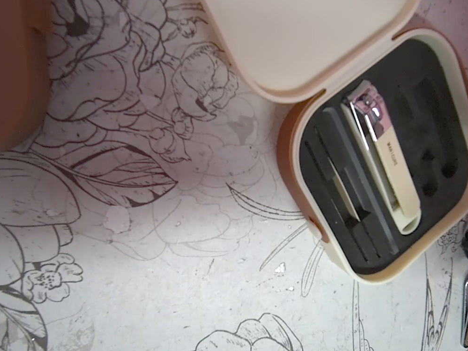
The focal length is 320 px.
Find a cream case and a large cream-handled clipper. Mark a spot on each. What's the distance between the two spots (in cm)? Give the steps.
Cream case: pixel (311, 2), depth ≈ 15.3 cm
Large cream-handled clipper: pixel (364, 108), depth ≈ 15.8 cm
Offset across the image ≈ 5.4 cm
Depth offset = 15.8 - 15.3 = 0.5 cm
Total distance = √(offset across the image² + depth offset²) = √(5.4² + 0.5²) = 5.4 cm
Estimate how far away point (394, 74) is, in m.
0.162
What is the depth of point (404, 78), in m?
0.164
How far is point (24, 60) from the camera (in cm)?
10.4
